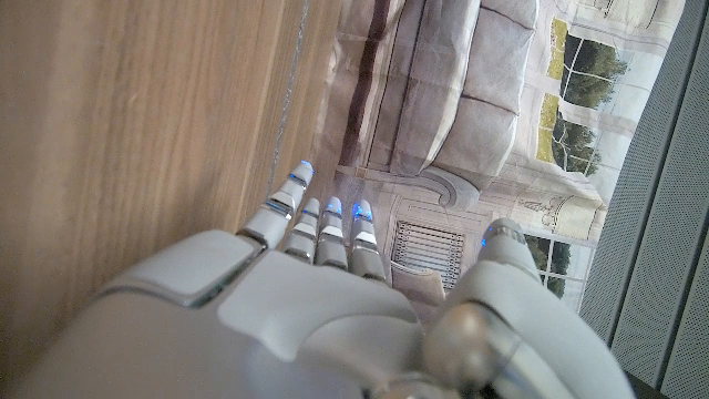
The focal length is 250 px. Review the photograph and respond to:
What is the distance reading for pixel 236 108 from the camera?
0.677 feet

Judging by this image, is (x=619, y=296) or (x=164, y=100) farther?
(x=619, y=296)

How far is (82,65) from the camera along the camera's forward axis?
9.1 cm

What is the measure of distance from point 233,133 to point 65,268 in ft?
0.45

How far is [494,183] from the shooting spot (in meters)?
0.60

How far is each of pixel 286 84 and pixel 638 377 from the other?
1661mm

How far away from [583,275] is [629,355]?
82.6cm

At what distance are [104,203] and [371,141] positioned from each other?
1.584 ft

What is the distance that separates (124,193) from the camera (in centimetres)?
12.1

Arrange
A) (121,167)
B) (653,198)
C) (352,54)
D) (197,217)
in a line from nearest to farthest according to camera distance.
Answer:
(121,167) → (197,217) → (352,54) → (653,198)

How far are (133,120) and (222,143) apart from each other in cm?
8.1

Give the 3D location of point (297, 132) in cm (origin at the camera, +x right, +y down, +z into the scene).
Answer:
(-10.5, -12.1, 42.6)

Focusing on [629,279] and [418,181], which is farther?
[629,279]

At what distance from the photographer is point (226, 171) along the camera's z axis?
0.700 feet

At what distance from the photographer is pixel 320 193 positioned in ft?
1.89

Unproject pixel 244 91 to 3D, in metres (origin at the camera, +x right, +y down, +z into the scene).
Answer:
(-0.098, -0.092, 0.212)

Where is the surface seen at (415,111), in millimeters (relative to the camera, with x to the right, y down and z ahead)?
(125, -195, 539)

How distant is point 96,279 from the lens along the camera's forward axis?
0.385ft

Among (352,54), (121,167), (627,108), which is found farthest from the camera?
(627,108)

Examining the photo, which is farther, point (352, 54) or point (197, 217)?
point (352, 54)

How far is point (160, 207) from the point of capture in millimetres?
146

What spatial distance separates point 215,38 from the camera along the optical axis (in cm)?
16.0

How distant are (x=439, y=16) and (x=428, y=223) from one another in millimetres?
432
